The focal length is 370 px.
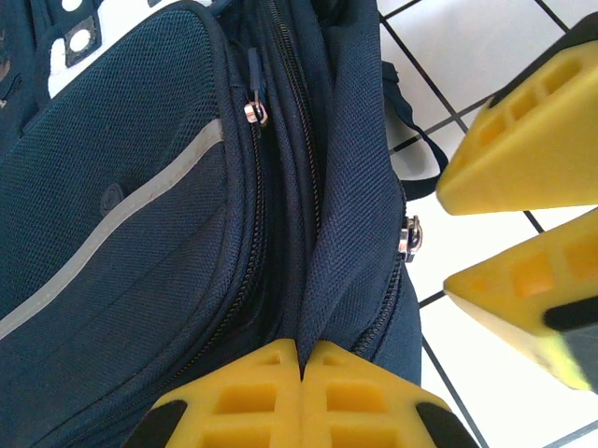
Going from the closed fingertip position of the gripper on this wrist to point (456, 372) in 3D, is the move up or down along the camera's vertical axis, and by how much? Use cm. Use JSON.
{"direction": "down", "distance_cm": 5.4}

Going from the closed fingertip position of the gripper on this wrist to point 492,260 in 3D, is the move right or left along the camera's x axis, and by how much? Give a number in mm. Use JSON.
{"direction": "right", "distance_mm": 51}

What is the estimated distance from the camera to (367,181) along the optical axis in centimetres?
9.2

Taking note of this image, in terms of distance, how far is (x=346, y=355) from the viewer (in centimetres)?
8.2

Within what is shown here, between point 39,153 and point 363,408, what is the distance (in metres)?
0.174

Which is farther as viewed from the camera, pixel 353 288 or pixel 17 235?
pixel 17 235

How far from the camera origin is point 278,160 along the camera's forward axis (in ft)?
0.368

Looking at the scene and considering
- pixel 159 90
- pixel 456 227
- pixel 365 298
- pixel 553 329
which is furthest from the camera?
pixel 456 227

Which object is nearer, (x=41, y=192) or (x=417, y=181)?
(x=41, y=192)

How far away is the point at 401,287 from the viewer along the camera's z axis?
110mm

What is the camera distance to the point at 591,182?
0.389 feet

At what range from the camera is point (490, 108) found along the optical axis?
0.127 metres

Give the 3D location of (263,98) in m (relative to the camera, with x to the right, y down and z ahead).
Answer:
(-0.011, -0.040, 0.114)

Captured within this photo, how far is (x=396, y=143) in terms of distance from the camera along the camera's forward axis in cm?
26.5

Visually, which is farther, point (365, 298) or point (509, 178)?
point (509, 178)

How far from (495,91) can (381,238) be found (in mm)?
225

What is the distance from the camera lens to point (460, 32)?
27.3 cm

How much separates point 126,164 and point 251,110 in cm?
7.4

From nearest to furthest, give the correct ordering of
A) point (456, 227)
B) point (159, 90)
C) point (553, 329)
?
1. point (553, 329)
2. point (159, 90)
3. point (456, 227)

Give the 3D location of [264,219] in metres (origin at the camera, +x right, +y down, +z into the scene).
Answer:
(-0.010, -0.002, 0.110)

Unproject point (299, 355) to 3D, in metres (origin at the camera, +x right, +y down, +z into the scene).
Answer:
(0.000, 0.028, 0.081)

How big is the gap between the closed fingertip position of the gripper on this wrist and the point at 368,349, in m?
0.020

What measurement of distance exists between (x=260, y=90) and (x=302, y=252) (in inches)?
2.08

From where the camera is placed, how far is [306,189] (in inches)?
3.99

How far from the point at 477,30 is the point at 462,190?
0.685 feet

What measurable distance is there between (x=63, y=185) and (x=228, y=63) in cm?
9.9

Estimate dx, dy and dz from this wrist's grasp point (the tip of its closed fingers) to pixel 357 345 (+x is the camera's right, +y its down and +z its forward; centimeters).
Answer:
(1.5, -0.2, 0.5)
